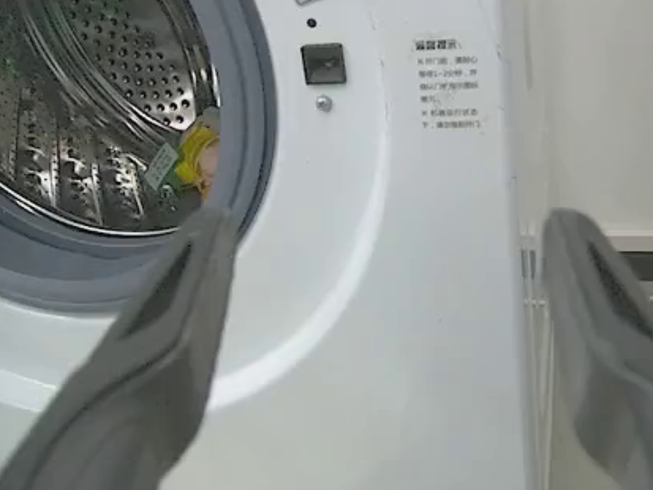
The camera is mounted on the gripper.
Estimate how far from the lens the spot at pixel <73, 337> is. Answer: 567 millimetres
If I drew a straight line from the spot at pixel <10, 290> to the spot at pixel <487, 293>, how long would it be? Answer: 342 millimetres
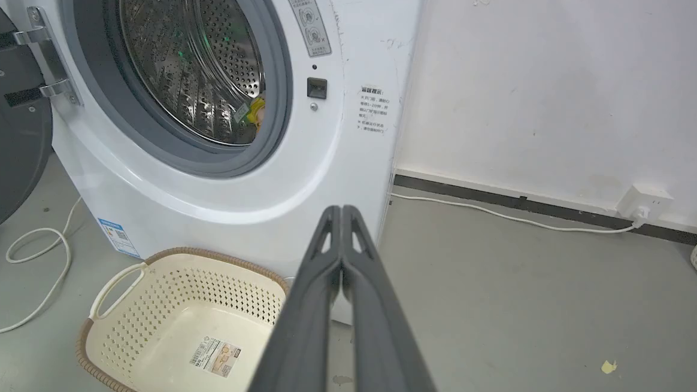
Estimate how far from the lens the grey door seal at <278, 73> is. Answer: 328 millimetres
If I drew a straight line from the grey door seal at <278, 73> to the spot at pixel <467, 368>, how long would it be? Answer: 614 millimetres
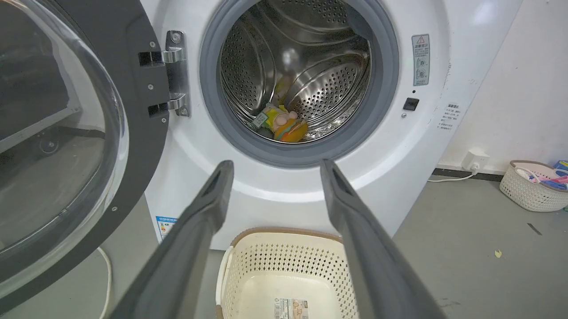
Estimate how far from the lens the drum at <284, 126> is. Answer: 696 millimetres
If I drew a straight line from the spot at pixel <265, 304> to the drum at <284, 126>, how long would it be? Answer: 488 millimetres
